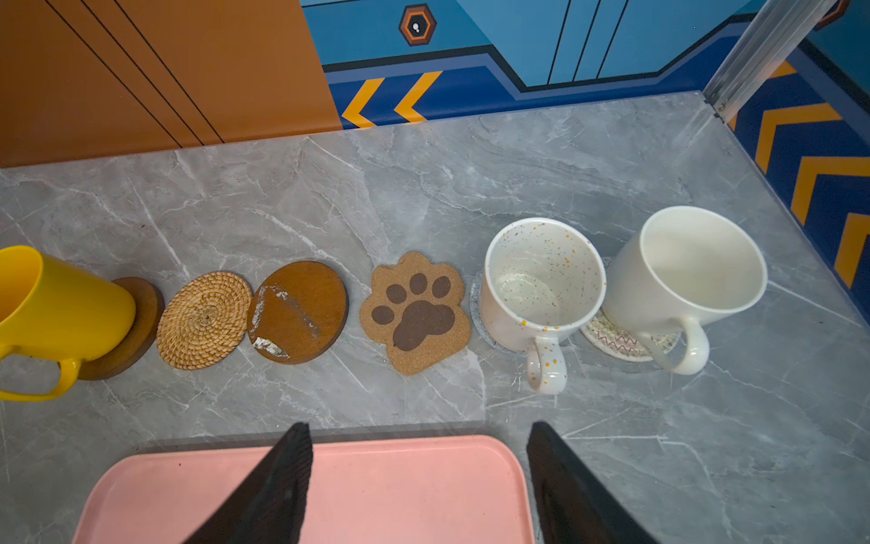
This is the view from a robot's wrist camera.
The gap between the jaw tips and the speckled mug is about 255 mm.
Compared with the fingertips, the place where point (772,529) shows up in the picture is lower.
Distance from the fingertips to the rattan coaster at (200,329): 348 mm.
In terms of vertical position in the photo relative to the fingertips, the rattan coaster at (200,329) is further up.
